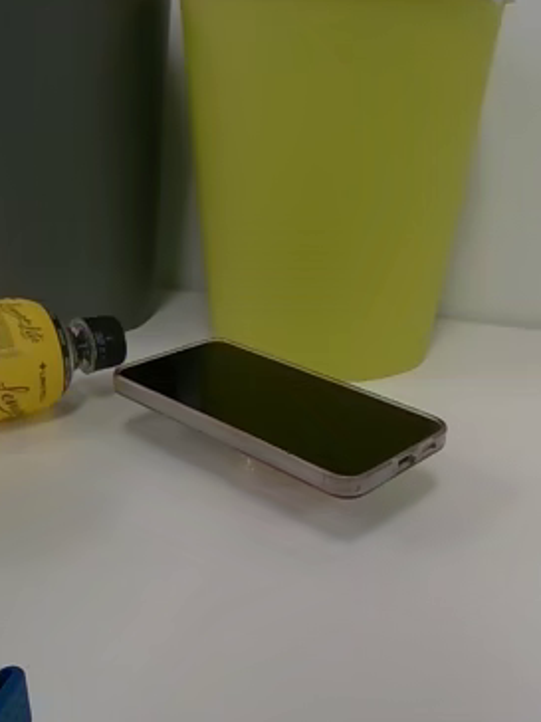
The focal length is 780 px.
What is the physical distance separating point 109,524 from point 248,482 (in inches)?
2.89

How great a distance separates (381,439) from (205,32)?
0.262 meters

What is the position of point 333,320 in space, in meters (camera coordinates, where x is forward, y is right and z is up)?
(0.506, 0.041, 0.025)

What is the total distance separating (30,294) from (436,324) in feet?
1.039

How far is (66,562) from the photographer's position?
0.318 meters

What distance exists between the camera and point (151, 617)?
286mm

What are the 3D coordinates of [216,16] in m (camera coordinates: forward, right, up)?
(0.452, -0.028, 0.187)

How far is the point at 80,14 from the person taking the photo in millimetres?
482

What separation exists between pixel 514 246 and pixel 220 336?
0.252m

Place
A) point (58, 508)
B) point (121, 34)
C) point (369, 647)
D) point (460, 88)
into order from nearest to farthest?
1. point (369, 647)
2. point (58, 508)
3. point (460, 88)
4. point (121, 34)

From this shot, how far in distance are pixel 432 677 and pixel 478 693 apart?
0.054ft

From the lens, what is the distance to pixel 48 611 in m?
0.287

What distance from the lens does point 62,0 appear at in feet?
1.554

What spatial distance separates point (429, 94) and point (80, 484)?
0.947 feet

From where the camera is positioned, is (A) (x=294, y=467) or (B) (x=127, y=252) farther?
(B) (x=127, y=252)

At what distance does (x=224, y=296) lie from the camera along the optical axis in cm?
53.1

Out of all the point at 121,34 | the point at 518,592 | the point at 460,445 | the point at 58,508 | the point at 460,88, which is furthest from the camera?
the point at 121,34

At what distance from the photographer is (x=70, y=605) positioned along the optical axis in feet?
0.956

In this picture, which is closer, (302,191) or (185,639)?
(185,639)

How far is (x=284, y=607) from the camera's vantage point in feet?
0.960

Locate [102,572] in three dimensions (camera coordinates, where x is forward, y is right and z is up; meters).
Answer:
(0.312, -0.068, -0.086)

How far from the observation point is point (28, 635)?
0.275m
